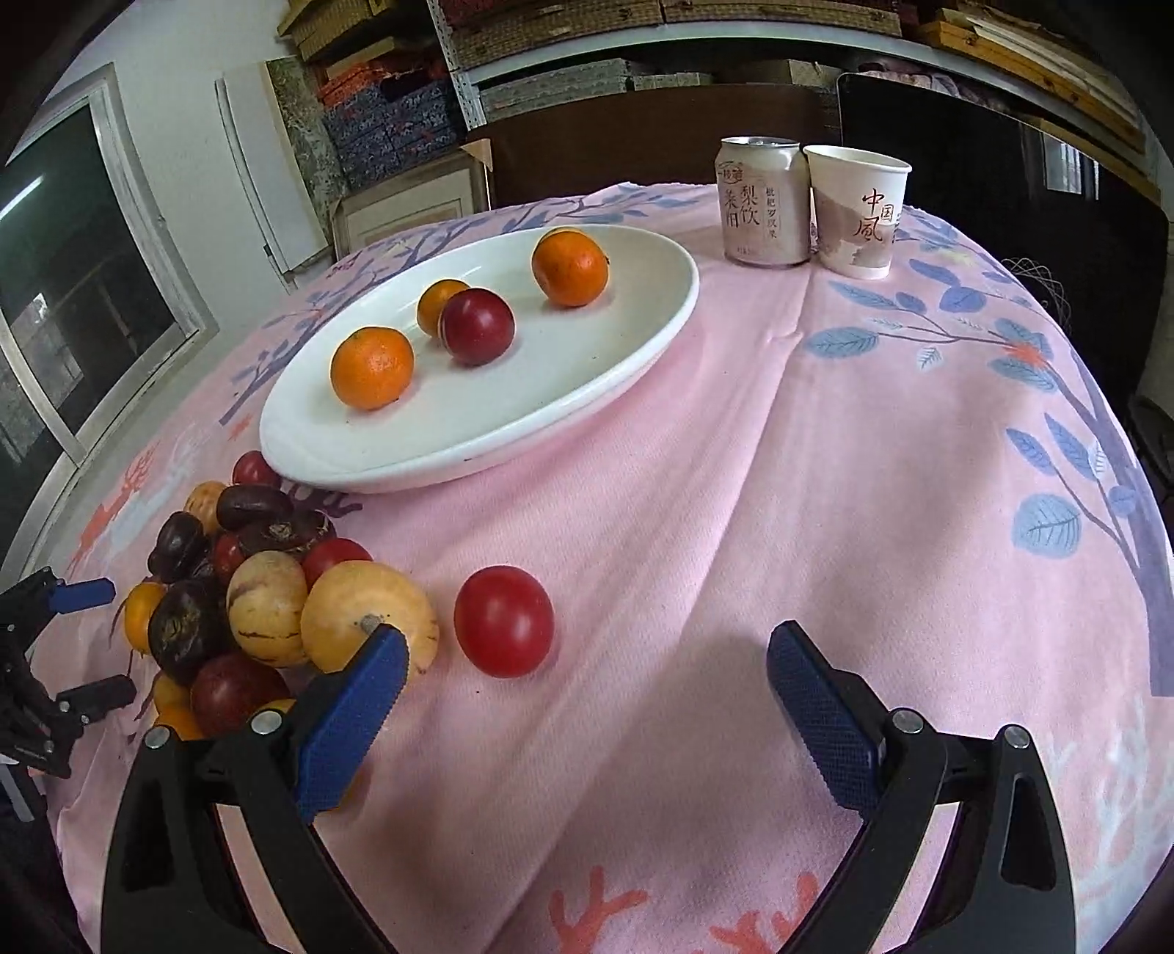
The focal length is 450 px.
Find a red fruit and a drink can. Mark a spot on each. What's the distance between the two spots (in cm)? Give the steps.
Red fruit: pixel (503, 621), depth ≈ 11.4 cm
Drink can: pixel (764, 202), depth ≈ 22.5 cm
Difference across the image ≈ 25.7 cm
Depth difference = 22.5 - 11.4 = 11.1 cm
Straight-line distance = √(difference across the image² + depth difference²) = √(25.7² + 11.1²) = 28.0 cm
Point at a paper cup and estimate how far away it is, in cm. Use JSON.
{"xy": [855, 210], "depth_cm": 19.6}
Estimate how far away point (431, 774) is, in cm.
10.8
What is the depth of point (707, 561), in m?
0.136
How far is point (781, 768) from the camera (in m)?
0.089
